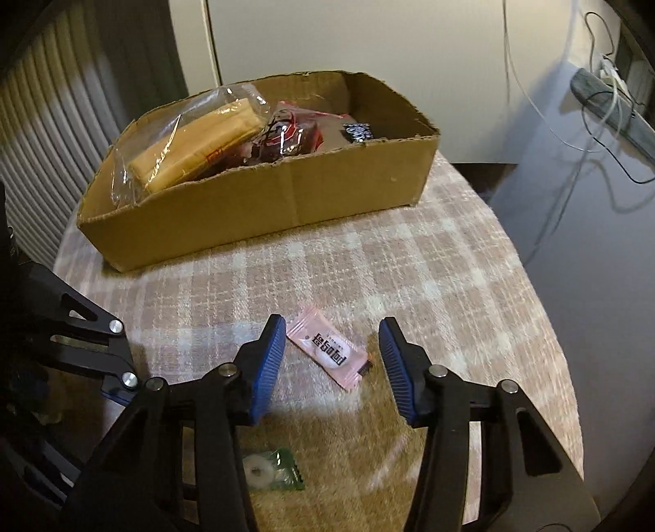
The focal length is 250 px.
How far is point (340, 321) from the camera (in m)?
0.14
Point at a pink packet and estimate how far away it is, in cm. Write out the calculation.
Location: (328, 349)
Opposite edges: (314, 361), (340, 332)
Span in pixels = √((340 − 314)² + (361 − 332)²) = 39 px
True span ≈ 2.0 cm
Distance = focal length × true span ÷ span in pixels = 250 × 2.0 ÷ 39 = 12.8 cm
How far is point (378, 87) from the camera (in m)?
0.20
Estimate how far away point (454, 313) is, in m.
0.14
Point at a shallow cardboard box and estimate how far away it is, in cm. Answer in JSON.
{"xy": [266, 205], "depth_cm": 14.2}
